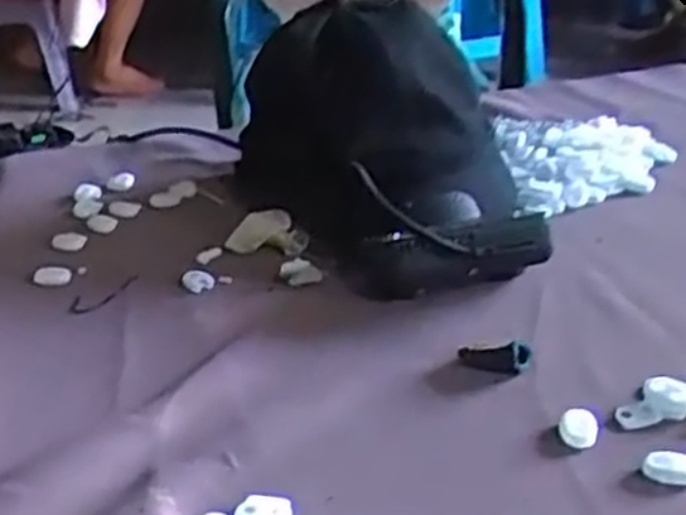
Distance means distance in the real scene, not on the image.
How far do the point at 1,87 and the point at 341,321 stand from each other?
2.322 meters

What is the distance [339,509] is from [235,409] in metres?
0.082

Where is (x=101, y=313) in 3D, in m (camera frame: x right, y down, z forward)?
(-0.138, 0.032, 0.552)

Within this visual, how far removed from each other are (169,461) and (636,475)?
196 mm

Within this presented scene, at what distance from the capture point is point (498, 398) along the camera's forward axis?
455 millimetres

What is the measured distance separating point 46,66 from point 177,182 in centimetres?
195.9

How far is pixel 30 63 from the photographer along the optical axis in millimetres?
2576

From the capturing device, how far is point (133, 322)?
539mm

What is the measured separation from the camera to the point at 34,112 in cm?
250.1

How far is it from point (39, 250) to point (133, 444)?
0.247 metres

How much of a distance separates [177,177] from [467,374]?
0.358 metres

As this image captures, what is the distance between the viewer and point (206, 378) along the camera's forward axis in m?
0.473

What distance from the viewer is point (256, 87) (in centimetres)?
68.0

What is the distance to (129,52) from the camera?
2.776m

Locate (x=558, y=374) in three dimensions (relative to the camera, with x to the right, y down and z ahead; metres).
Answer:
(0.102, 0.056, 0.467)

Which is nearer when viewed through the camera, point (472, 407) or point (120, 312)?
point (472, 407)

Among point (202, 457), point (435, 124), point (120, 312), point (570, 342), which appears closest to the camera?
point (202, 457)

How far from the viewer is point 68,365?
50.5cm

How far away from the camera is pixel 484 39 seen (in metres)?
2.095

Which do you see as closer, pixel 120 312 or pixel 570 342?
pixel 570 342

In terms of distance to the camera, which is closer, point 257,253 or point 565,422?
point 565,422

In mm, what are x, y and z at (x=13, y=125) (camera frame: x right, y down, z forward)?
(-828, -331, 2415)

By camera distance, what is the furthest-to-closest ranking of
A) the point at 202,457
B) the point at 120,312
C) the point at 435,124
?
the point at 435,124, the point at 120,312, the point at 202,457
